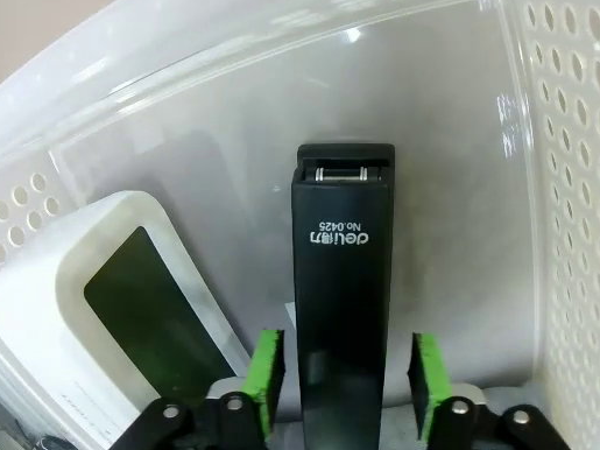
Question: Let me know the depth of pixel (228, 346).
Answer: roughly 189 millimeters

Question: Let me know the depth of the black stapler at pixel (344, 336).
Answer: roughly 122 millimeters

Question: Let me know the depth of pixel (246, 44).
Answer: roughly 139 millimeters

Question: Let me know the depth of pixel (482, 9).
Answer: roughly 116 millimeters

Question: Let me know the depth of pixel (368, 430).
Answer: roughly 137 millimeters

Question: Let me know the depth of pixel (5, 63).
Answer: roughly 161 millimeters

